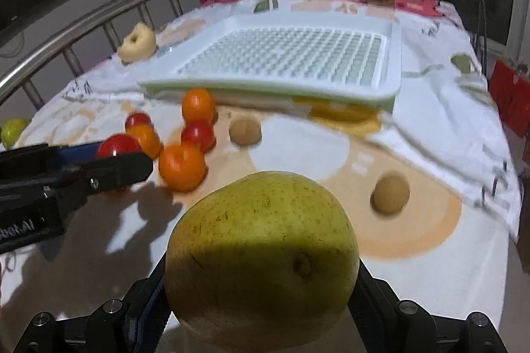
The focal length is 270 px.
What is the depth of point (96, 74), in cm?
44.7
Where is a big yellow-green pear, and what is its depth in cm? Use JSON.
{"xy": [263, 257], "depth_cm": 7.3}
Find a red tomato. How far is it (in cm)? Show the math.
Location: (198, 131)
Opposite edges: (184, 127), (216, 141)
Size in pixels = √((216 − 184)² + (141 − 127)²) = 35 px
Real size ≈ 3.1 cm
Depth = focal length × real size / size in pixels = 270 × 3.1 / 35 = 23.9 cm
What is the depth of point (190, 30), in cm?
50.0
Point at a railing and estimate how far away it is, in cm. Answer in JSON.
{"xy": [61, 43], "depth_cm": 48.2}
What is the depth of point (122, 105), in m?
0.341
